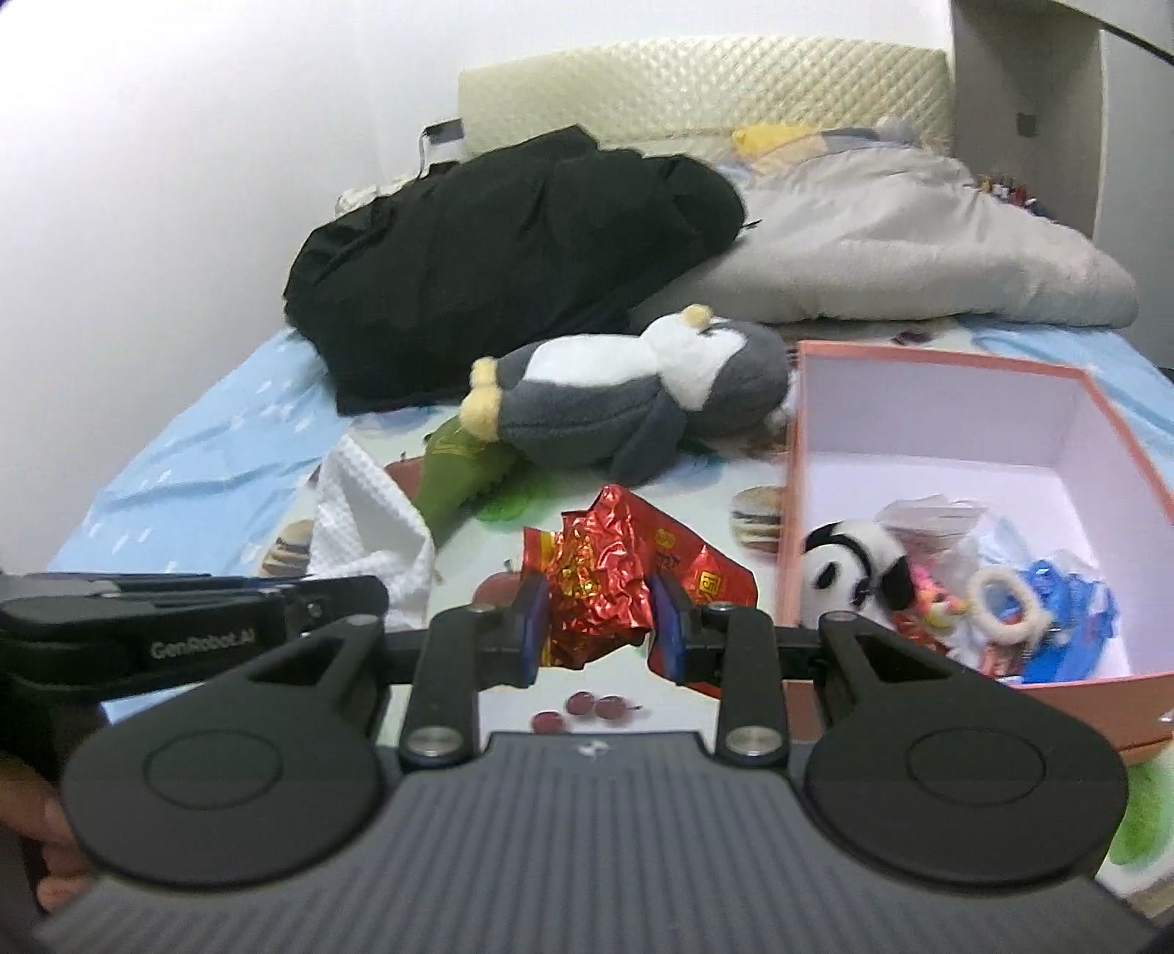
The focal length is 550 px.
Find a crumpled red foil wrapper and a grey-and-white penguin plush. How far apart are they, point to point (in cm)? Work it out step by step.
Crumpled red foil wrapper: pixel (602, 580), depth ≈ 14.1 cm
Grey-and-white penguin plush: pixel (632, 397), depth ≈ 48.6 cm
Offset in the image plane ≈ 8.9 cm
Depth offset = 48.6 - 14.1 = 34.5 cm
Total distance = sqrt(offset in the image plane^2 + depth offset^2) = sqrt(8.9^2 + 34.5^2) = 35.6 cm
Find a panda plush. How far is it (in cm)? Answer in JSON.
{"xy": [852, 569], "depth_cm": 31.8}
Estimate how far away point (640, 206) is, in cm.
59.3
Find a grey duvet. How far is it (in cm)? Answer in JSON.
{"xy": [918, 250], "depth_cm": 62.1}
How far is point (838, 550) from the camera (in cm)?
33.4
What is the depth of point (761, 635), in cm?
8.6
